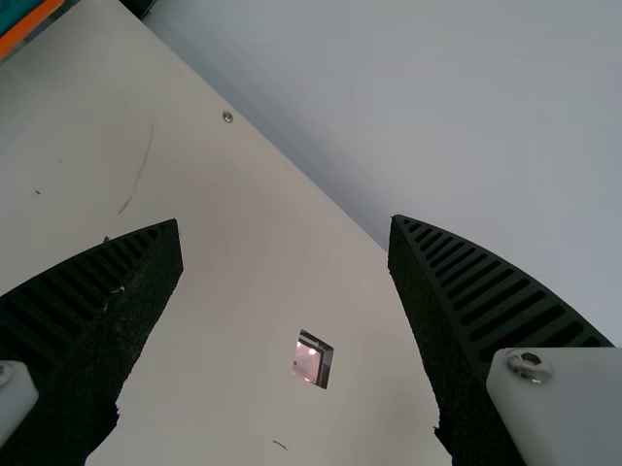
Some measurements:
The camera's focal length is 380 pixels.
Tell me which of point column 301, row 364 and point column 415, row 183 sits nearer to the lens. Point column 301, row 364.
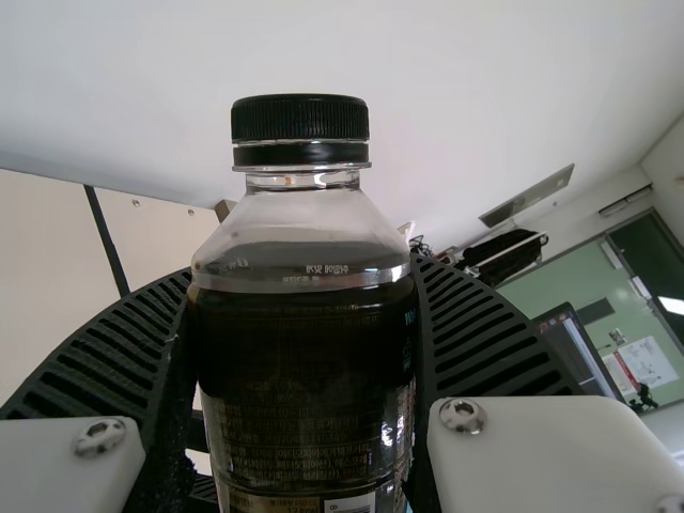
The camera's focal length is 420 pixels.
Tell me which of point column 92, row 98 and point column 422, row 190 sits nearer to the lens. Point column 92, row 98.
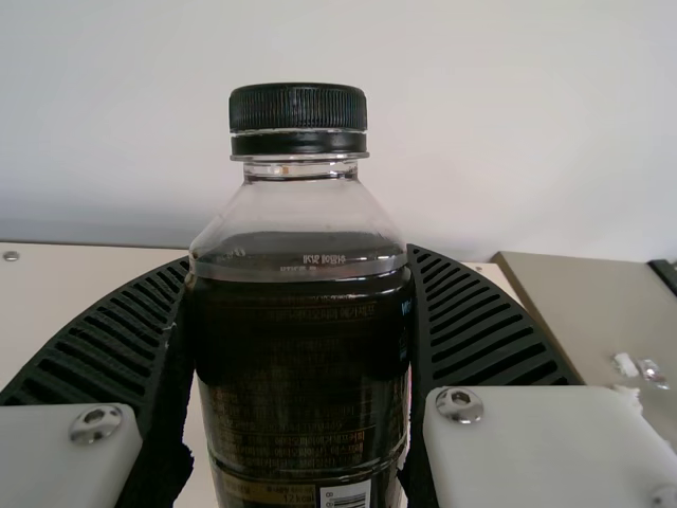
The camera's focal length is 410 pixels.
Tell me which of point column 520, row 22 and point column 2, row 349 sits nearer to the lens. Point column 2, row 349.
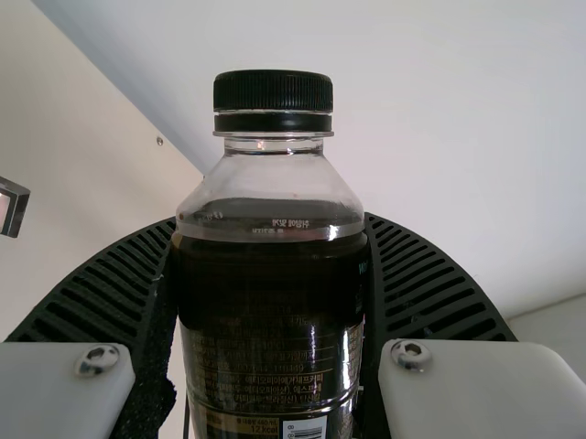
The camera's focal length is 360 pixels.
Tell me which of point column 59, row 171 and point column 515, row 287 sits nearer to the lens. Point column 59, row 171.
